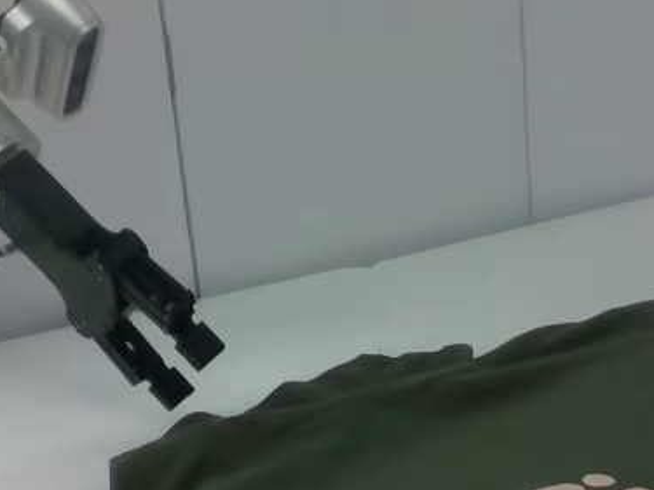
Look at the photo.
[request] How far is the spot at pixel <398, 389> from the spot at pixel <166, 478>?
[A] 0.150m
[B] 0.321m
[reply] A
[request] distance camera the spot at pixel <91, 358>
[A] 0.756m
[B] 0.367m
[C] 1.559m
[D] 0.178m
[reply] A
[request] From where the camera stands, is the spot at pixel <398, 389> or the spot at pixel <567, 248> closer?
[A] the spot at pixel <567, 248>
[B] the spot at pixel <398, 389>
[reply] B
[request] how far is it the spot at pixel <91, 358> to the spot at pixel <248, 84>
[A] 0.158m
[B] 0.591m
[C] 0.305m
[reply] C
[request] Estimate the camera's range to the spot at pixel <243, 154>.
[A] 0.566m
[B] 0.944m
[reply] B
